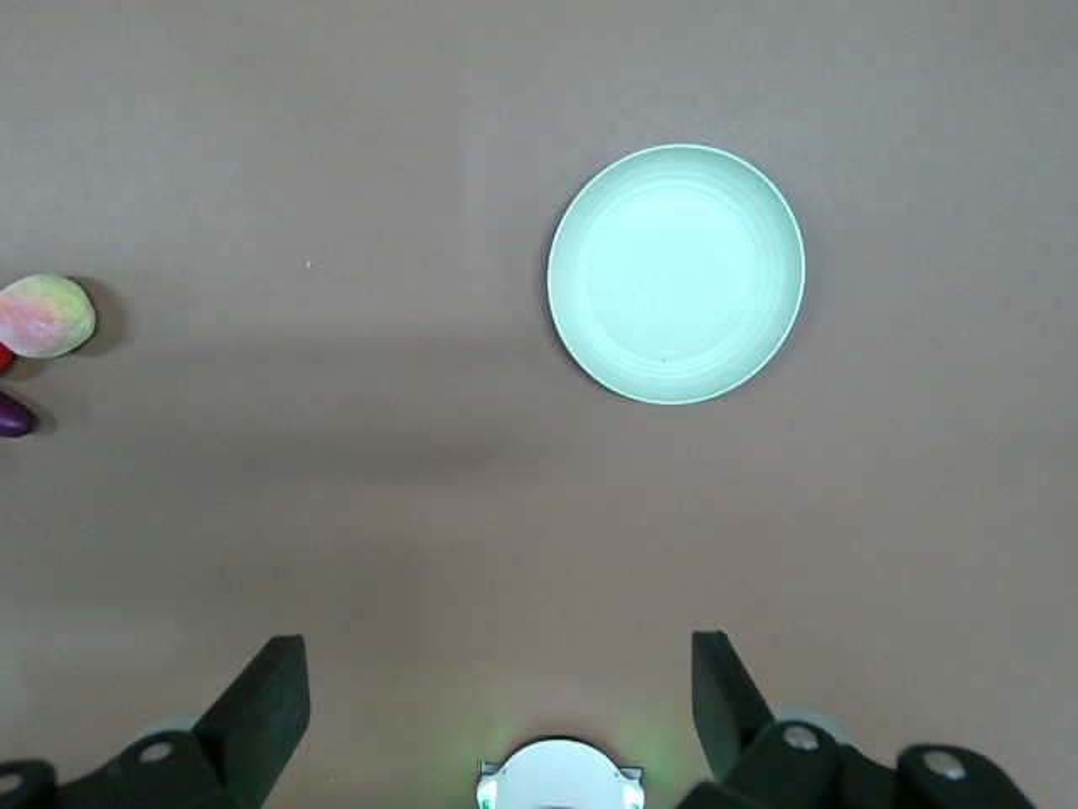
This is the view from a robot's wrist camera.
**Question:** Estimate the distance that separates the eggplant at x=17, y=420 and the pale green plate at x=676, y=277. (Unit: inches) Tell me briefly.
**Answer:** Estimated: 25.6 inches.

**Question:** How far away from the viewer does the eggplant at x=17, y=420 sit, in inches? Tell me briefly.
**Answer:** It's about 24.9 inches away.

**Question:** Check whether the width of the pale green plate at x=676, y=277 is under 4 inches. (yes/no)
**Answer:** No.

